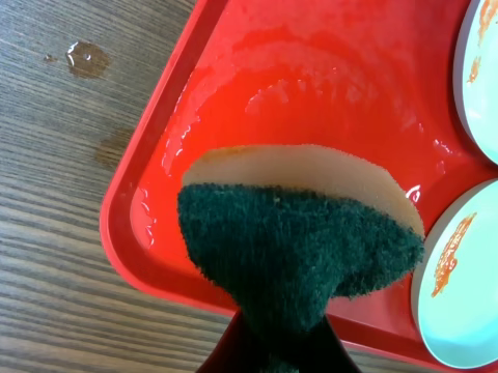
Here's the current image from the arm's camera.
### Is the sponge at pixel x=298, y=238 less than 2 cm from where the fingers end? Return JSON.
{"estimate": false}

